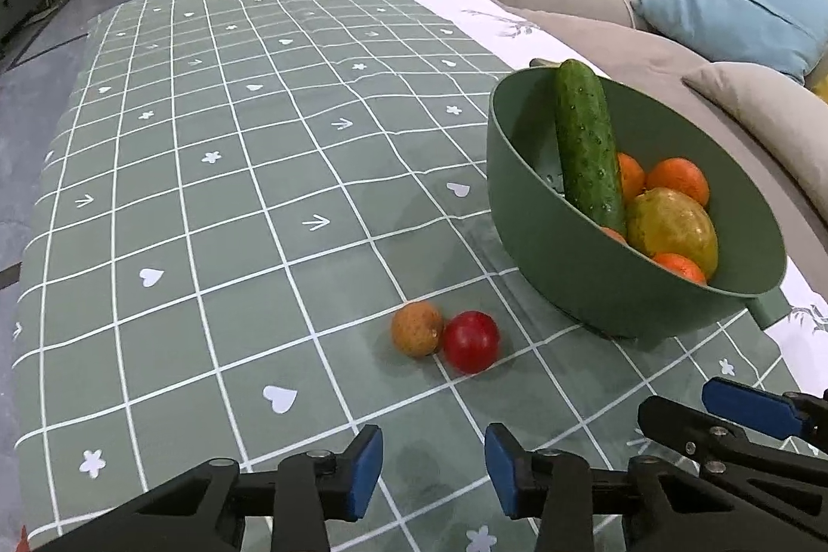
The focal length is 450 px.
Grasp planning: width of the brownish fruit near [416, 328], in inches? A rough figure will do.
It measures about 1 inch.
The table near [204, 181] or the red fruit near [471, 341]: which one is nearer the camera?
It looks like the red fruit is nearer.
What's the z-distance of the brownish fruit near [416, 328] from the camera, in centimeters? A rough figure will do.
Roughly 20 centimeters.
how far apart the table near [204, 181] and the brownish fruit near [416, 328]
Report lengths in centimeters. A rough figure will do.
Best guess: 18 centimeters.
